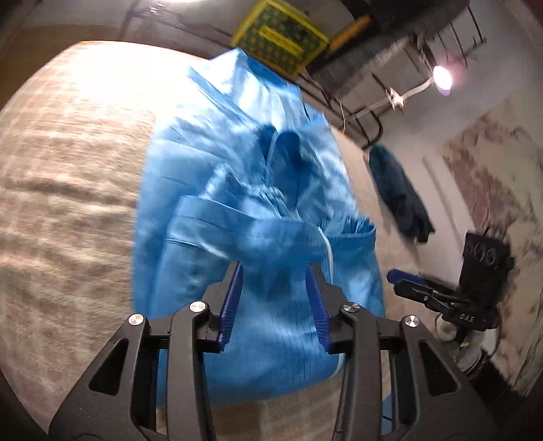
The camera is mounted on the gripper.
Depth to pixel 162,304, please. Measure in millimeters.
Roughly 113mm.
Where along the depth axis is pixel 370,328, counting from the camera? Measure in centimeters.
That's 6cm.
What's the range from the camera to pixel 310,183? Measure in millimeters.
Somewhere near 246mm.
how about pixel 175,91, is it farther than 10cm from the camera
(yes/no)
Yes.
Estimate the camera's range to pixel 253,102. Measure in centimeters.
28cm from the camera.
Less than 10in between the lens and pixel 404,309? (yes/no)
No.
